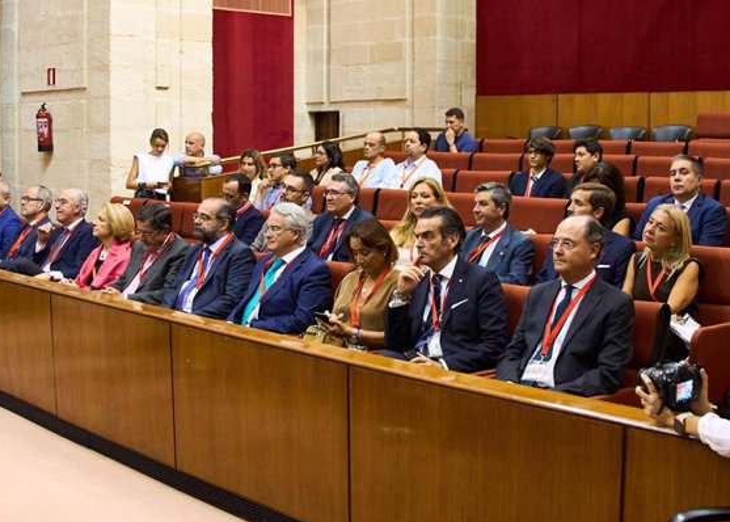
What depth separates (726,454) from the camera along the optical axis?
2.24m

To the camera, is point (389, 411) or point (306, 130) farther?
point (306, 130)

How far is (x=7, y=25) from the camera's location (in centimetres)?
1012

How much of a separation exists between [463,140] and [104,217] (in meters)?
4.22

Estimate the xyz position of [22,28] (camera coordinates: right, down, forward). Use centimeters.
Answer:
(-317, -216, 996)

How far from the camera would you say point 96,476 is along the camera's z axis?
160 inches

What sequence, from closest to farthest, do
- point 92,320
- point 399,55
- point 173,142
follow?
point 92,320 < point 173,142 < point 399,55

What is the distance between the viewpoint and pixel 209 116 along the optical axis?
938 cm

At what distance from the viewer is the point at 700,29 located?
31.1ft

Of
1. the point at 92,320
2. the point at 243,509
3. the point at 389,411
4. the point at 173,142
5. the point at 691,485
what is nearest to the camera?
the point at 691,485

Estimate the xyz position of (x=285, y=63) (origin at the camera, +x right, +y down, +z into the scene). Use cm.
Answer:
(-88, -218, 1185)

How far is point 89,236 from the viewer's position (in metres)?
5.97

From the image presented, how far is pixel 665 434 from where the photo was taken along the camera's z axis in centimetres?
238

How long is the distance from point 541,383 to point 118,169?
6244mm

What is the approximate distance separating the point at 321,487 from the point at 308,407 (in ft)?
0.78

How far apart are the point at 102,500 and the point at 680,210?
2414mm

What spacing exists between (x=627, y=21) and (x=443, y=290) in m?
6.96

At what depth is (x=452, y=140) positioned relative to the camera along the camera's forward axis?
914cm

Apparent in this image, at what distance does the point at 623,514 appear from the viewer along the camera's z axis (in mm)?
2456

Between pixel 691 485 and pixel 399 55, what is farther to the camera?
pixel 399 55

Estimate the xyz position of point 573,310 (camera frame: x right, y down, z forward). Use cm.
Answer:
(64, 15, 330)

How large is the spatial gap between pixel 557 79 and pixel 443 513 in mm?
8122
